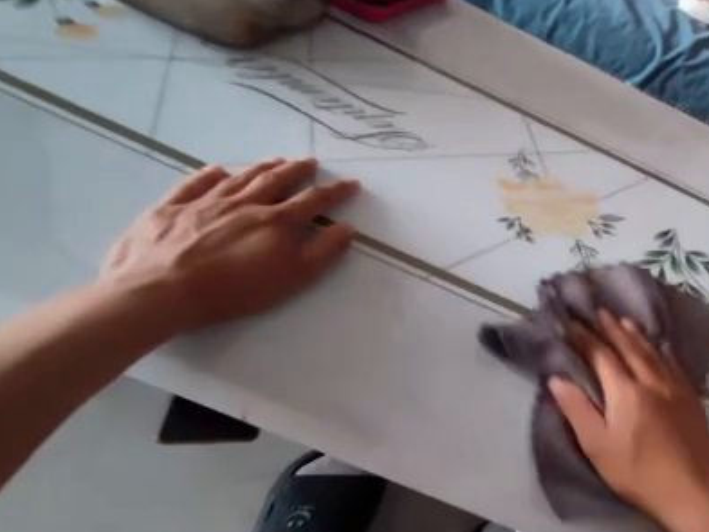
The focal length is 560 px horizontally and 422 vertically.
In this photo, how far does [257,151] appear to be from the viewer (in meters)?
0.504

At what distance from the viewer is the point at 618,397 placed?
323mm

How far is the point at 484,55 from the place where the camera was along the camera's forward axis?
0.649m

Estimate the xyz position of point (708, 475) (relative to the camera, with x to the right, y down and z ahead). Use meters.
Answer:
(0.196, 0.167, 0.277)

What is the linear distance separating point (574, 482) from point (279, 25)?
551 mm

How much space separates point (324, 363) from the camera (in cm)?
39.2

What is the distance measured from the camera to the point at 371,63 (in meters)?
0.587

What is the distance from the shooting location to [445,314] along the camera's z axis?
41.3cm

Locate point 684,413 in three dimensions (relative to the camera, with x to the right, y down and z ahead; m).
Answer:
(0.200, 0.129, 0.315)

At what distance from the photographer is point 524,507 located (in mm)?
308

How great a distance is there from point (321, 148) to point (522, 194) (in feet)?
0.537

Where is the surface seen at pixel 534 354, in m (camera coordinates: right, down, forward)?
(0.108, 0.075, 0.355)

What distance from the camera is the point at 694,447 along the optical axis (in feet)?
0.969

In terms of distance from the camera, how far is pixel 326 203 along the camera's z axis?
456mm
